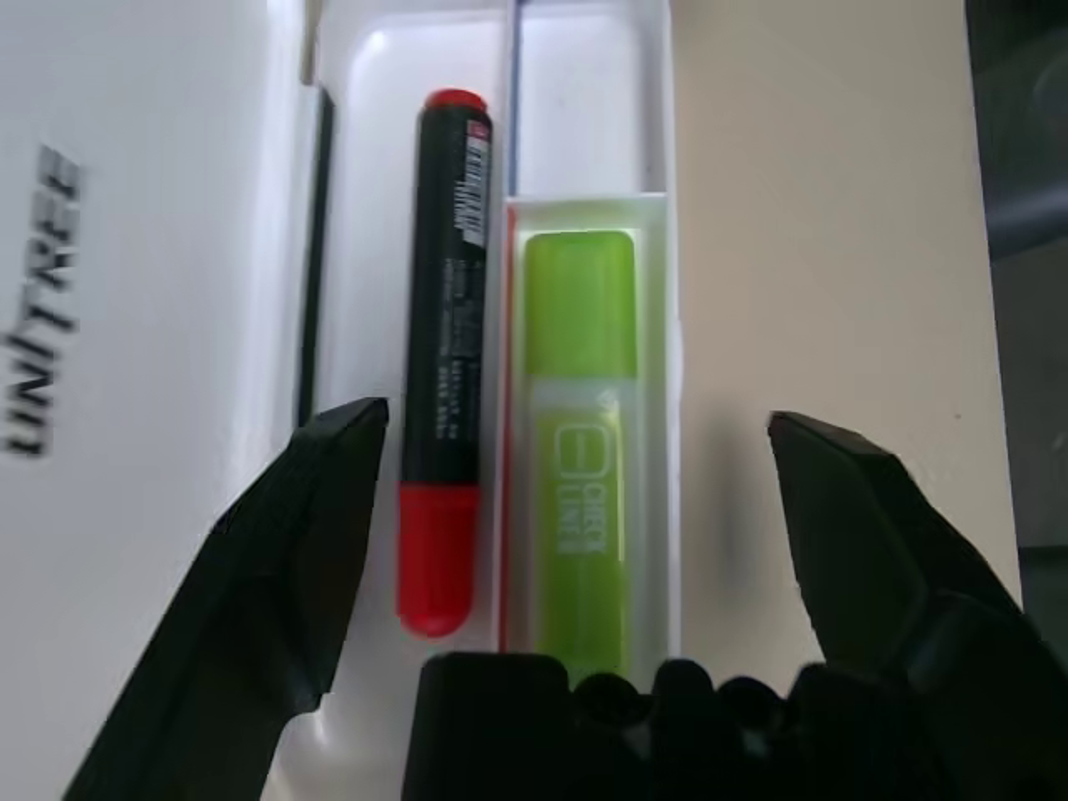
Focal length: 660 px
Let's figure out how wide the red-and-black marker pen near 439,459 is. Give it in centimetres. It measures about 1.6 cm.
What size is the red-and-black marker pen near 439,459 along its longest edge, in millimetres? About 124 mm.
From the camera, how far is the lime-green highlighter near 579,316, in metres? The depth is 0.145 m.
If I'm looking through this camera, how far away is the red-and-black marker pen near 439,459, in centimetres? 14.0 cm.
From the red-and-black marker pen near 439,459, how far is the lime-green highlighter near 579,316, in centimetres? 4.4 cm
